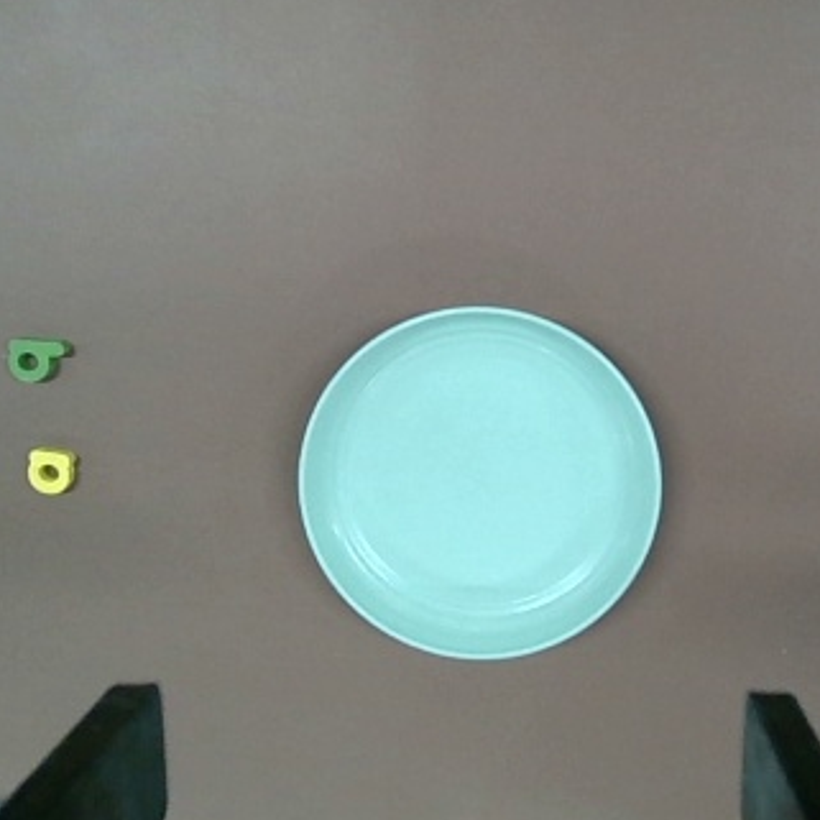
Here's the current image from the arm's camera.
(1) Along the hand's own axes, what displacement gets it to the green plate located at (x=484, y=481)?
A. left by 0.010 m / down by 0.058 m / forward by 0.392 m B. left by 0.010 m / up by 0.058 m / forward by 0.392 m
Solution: A
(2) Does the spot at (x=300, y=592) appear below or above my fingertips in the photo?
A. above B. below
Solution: A
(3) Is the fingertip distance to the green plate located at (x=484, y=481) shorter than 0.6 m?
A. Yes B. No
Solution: A
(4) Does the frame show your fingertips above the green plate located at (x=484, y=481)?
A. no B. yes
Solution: A
